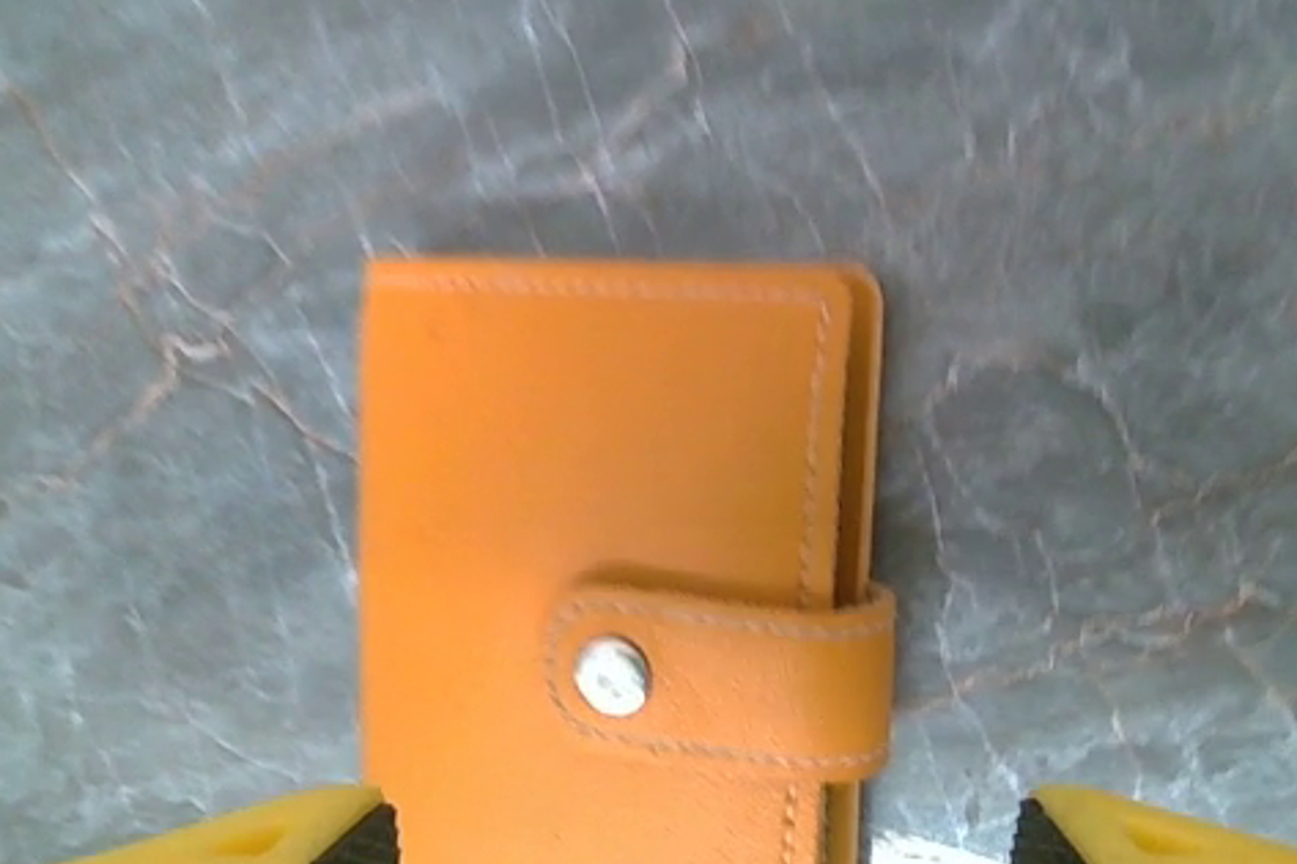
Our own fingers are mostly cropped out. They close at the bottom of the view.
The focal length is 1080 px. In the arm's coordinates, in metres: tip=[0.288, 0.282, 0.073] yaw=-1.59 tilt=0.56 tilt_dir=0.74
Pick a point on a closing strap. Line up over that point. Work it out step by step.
Closing strap: at (763, 692)
Where the gripper would land: (828, 706)
Gap right in the image ≈ -0.008 m
Gap up in the image ≈ 0.001 m
Image right, in the arm's axes = (cos(yaw), sin(yaw)) = (cos(-1.59), sin(-1.59)) = (-0.019, -1.000)
Image up, in the arm's axes = (-sin(yaw), cos(yaw)) = (1.000, -0.019)
Move = gap right × image right + gap up × image up = -0.008 × (-0.019, -1.000) + 0.001 × (1.000, -0.019) = (0.001, 0.008) m
Goal = tip + move = (0.288, 0.282) + (0.001, 0.008) = (0.289, 0.290) m
Length of the move = √(0.001² + 0.008²) = 0.008 m
Lined up before the move (within 0.02 m)? 0.008 < 0.02, so yes
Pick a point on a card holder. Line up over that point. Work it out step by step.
Card holder: at (629, 665)
Where the gripper would land: (828, 706)
Gap right in the image ≈ -0.025 m
Gap up in the image ≈ 0.003 m
Image right, in the arm's axes = (cos(yaw), sin(yaw)) = (cos(-1.59), sin(-1.59)) = (-0.019, -1.000)
Image up, in the arm's axes = (-sin(yaw), cos(yaw)) = (1.000, -0.019)
Move = gap right × image right + gap up × image up = -0.025 × (-0.019, -1.000) + 0.003 × (1.000, -0.019) = (0.003, 0.025) m
Goal = tip + move = (0.288, 0.282) + (0.003, 0.025) = (0.291, 0.307) m
Length of the move = √(0.003² + 0.025²) = 0.025 m
Lined up before the move (within 0.02 m)? 0.025 ≥ 0.02, so no
